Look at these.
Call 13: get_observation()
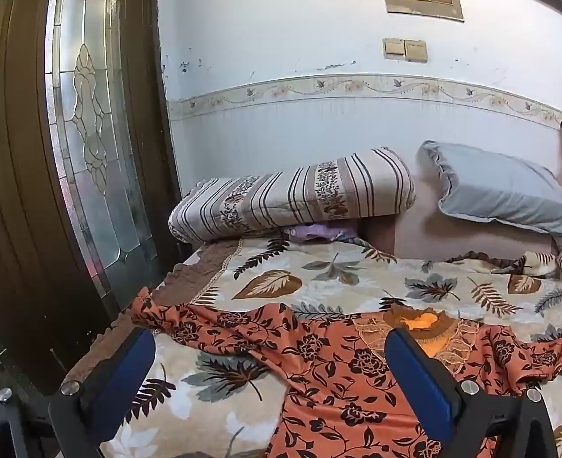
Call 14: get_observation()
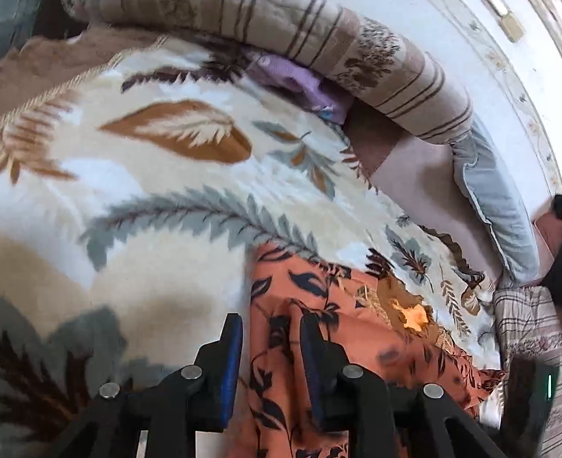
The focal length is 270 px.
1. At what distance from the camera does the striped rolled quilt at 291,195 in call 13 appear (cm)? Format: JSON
{"answer_cm": 70.4}
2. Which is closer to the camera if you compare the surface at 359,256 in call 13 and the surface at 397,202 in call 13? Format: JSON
{"answer": "surface at 397,202 in call 13"}
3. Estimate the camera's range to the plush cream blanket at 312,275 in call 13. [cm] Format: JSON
{"answer_cm": 69.8}
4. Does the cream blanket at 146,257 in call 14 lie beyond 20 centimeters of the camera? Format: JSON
{"answer": false}
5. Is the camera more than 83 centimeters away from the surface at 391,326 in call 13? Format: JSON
{"answer": false}
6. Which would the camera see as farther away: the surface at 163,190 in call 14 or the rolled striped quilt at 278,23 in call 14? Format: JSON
{"answer": "rolled striped quilt at 278,23 in call 14"}
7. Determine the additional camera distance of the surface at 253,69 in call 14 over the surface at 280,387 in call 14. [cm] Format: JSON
{"answer_cm": 24.4}
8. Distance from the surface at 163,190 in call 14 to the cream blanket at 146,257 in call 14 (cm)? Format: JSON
{"answer_cm": 6.6}
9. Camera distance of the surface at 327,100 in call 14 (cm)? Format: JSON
{"answer_cm": 41.8}
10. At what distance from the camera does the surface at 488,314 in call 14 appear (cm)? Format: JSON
{"answer_cm": 65.6}
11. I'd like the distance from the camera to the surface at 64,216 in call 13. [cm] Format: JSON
{"answer_cm": 66.8}
